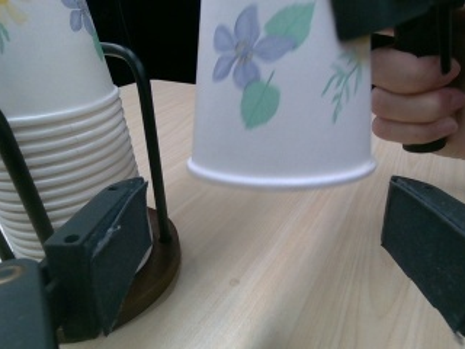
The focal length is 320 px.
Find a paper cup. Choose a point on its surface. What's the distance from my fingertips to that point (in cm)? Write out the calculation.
Where the fingertips would meet: at (262, 195), depth ≈ 11.4 cm
Paper cup: at (284, 111), depth ≈ 9.2 cm
Ahead = object depth − fingertip depth = 9.2 − 11.4 = -2.2 cm
Right of the fingertips ≈ 0.5 cm
Down from the fingertips ≈ -2.6 cm
Distance = √(ahead² + right² + down²) = √((-2.2)² + 0.5² + (-2.6)²) = 3.4 cm
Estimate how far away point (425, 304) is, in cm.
17.5
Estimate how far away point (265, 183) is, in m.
0.10
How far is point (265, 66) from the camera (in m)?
0.09
